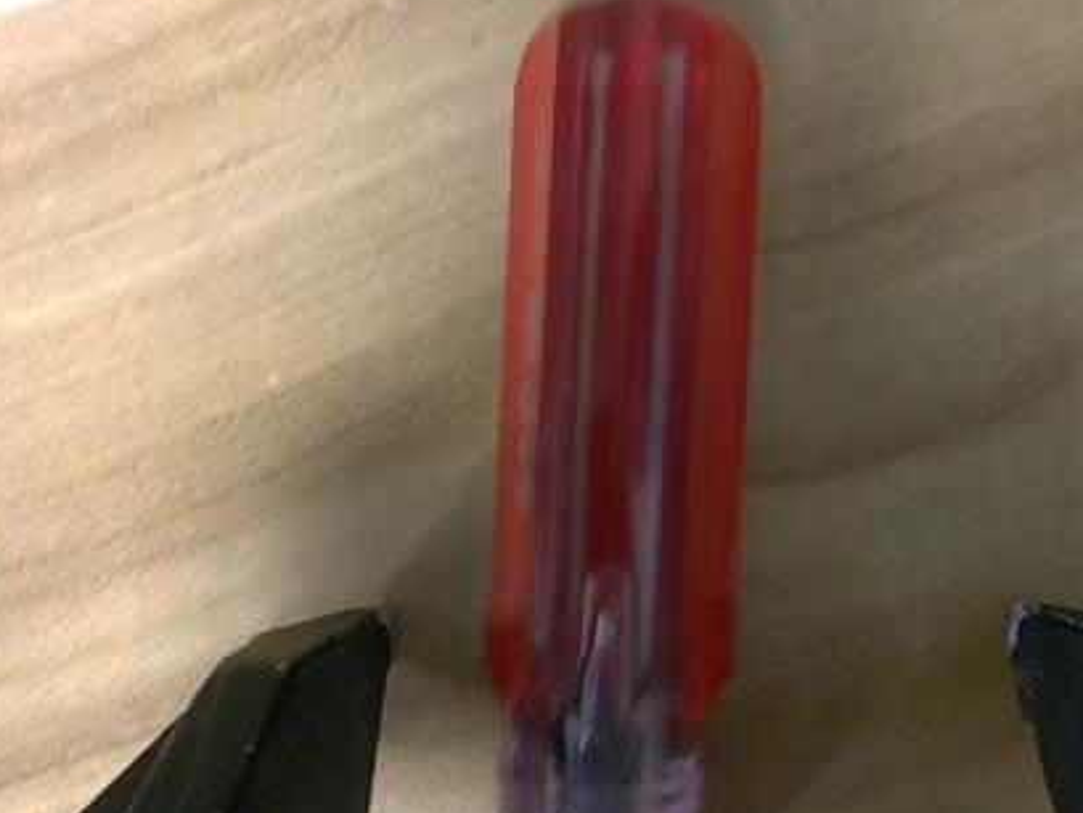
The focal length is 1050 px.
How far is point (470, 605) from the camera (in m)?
0.11
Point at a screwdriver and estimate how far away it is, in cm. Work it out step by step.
Position in the image: (634, 186)
Endpoints: (496, 526), (737, 539)
Apparent span = sqrt((737 - 496)^2 + (539 - 526)^2) = 241 px
Real span ≈ 2.2 cm
Depth = focal length * real span / apparent span = 1050 * 2.2 / 241 = 9.6 cm
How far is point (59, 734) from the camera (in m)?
0.11
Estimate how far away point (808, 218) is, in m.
0.10
